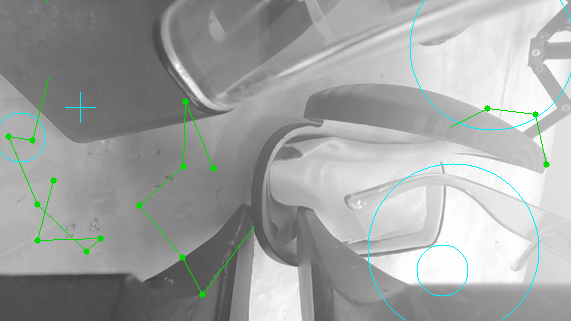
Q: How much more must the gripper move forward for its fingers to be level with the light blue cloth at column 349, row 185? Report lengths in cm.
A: 1.0 cm
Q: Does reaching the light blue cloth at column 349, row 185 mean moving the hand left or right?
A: right
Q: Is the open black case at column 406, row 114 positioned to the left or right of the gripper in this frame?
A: right
